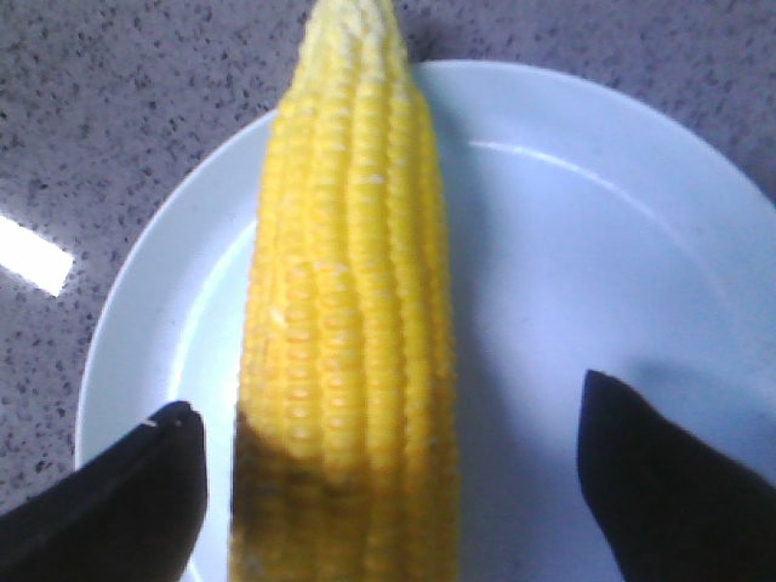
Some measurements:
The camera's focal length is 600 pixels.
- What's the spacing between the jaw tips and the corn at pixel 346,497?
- Roughly 1.5 cm
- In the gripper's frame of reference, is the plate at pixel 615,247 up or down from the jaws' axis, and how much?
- 2.4 cm up
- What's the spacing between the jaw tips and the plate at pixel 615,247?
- Roughly 7.7 cm
